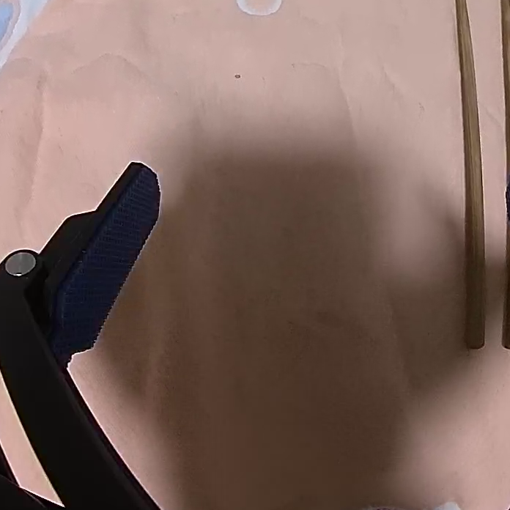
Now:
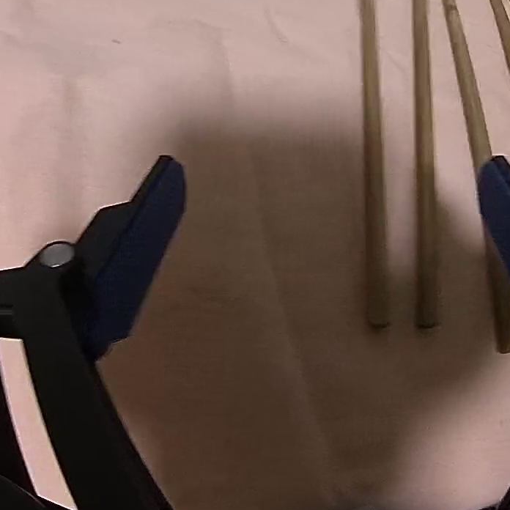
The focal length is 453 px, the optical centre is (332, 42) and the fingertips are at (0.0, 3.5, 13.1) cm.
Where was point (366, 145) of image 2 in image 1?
[467, 194]
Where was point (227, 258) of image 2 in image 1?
[350, 290]
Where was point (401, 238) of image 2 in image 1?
[494, 275]
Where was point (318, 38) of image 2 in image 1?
[422, 88]
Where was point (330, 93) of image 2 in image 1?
[436, 143]
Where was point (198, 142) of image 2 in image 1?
[321, 181]
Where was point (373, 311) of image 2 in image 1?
[470, 335]
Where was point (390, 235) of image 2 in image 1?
[486, 272]
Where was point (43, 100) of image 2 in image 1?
[164, 130]
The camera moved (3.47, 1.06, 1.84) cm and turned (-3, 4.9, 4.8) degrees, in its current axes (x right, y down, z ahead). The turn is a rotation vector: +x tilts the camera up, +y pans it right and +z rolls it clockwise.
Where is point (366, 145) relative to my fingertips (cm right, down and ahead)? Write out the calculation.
In image 1: (467, 194)
Lens distortion: too large to triangulate
Depth ≈ 17.4 cm
Right of the camera = (x - centre x) × depth / focal length = (366 - 332) × 17.4 / 453 = 1.3 cm
Down from the camera = (y - centre y) × depth / focal length = (145 - 42) × 17.4 / 453 = 4.0 cm
Offset = (right, down, depth) - fingertips = (1.3, 4.0, 17.4) - (0.0, 3.5, 13.1) = (1.3, 0.5, 4.3) cm
Between the fingers? no
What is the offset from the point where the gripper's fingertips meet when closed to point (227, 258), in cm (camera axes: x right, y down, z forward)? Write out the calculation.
In image 1: (350, 290)
Lens distortion: too large to triangulate
Depth ≈ 13.3 cm
Right of the camera ≈ -3.4 cm
Down from the camera ≈ 7.0 cm
Offset = (right, down, depth) - fingertips = (-3.4, 7.0, 13.3) - (0.0, 3.5, 13.1) = (-3.4, 3.5, 0.2) cm
Between the fingers? no
